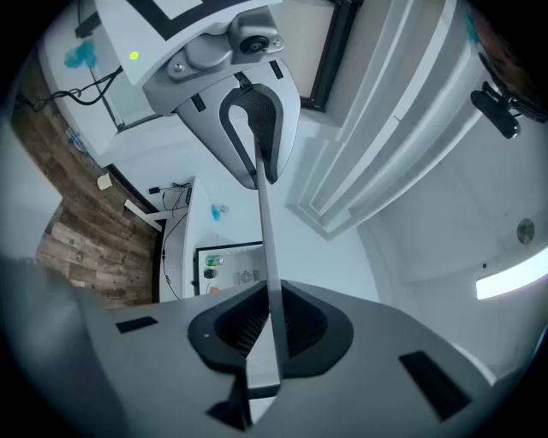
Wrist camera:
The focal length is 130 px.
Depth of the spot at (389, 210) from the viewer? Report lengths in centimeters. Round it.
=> Maybe 140 centimeters.
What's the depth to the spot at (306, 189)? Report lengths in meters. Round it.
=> Estimated at 1.33 meters.
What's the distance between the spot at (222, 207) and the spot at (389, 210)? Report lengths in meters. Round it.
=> Around 2.09 meters, point to point.
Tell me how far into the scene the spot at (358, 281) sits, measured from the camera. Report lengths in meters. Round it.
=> The spot at (358, 281) sits about 1.14 meters away.
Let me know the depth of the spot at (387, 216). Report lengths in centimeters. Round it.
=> Looks like 142 centimeters.
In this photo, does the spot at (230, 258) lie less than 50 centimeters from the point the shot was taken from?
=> no
